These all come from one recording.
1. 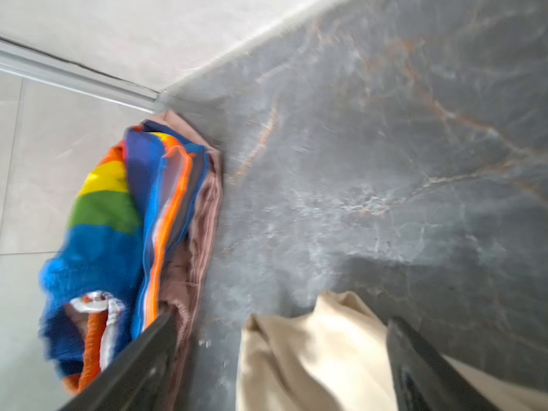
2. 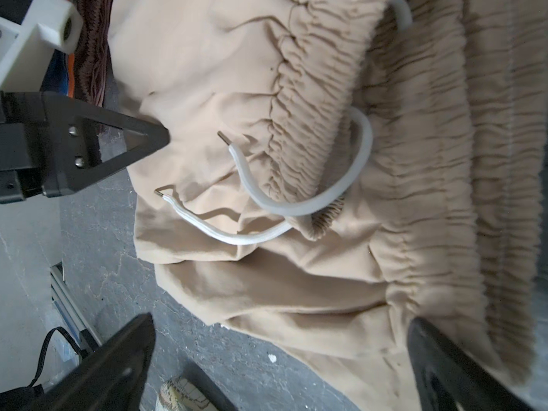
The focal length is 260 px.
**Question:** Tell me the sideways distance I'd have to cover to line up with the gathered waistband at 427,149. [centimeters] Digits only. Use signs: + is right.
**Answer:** 5.5

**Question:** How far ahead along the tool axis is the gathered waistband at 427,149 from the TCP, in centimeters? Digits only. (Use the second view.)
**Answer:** 2.7

